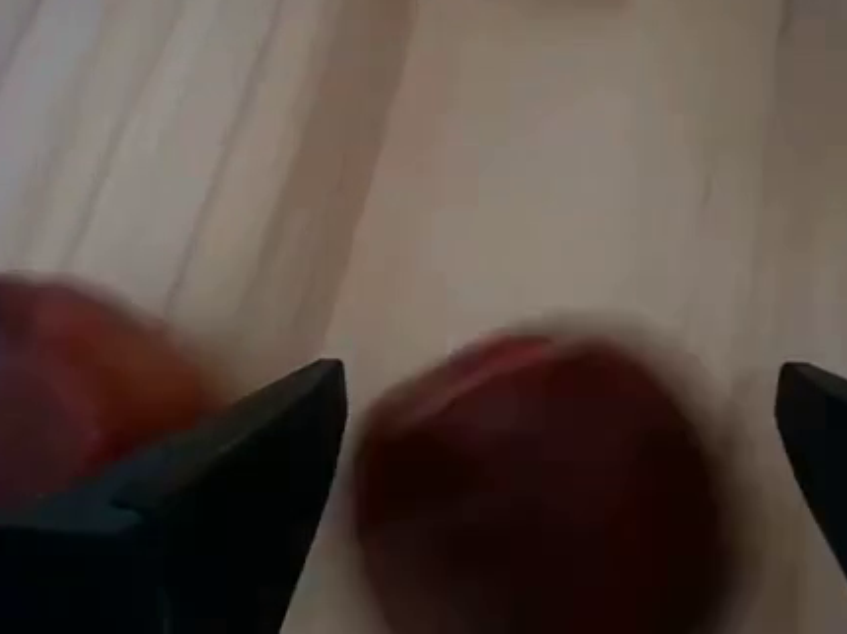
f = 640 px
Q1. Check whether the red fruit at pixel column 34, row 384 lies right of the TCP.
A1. no

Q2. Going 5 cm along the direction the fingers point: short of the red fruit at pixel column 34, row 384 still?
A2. no

